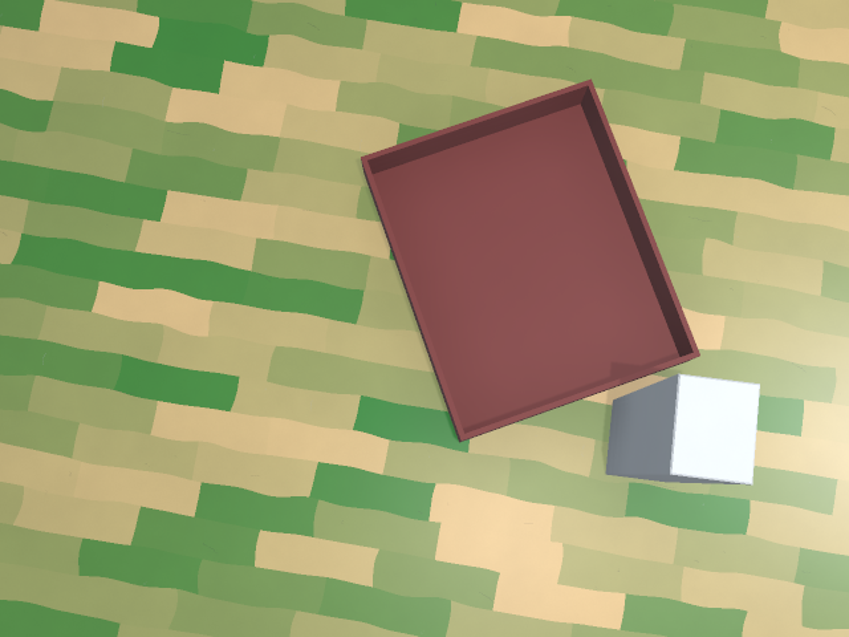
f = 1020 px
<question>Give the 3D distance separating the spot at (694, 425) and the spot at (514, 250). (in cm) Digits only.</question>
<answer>21.6</answer>
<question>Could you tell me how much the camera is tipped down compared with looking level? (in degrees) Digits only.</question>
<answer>81</answer>
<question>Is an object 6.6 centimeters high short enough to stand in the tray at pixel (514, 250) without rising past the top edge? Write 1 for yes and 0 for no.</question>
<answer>0</answer>
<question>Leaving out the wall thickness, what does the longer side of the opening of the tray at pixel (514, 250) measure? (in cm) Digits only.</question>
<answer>17.8</answer>
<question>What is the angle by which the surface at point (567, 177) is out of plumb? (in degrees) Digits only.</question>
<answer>90</answer>
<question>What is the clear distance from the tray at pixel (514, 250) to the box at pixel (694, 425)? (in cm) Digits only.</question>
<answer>0.7</answer>
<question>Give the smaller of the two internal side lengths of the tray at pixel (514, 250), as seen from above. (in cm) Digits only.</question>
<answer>14.6</answer>
